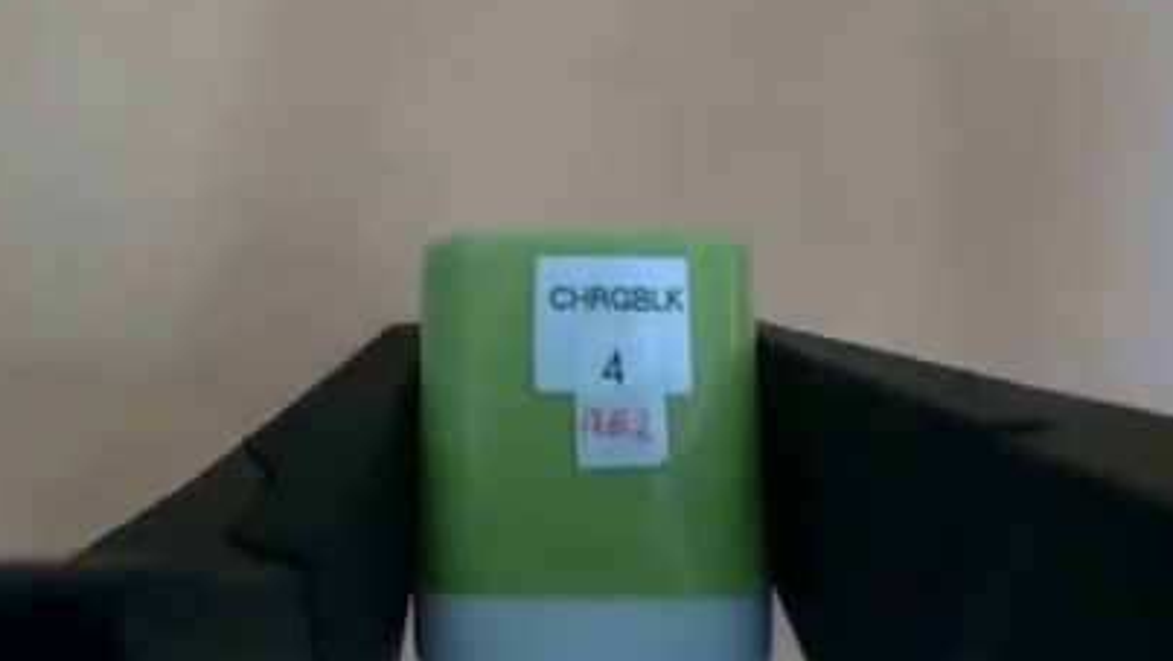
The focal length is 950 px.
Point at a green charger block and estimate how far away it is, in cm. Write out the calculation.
Location: (592, 496)
Edges: (423, 455), (758, 455)
Apparent size = 758 - 423 = 335 px
Actual size ≈ 3.1 cm
Depth = focal length × actual size / apparent size = 950 × 3.1 / 335 = 8.8 cm
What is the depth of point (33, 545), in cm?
15.4
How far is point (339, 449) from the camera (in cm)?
7.2
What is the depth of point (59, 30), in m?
0.162
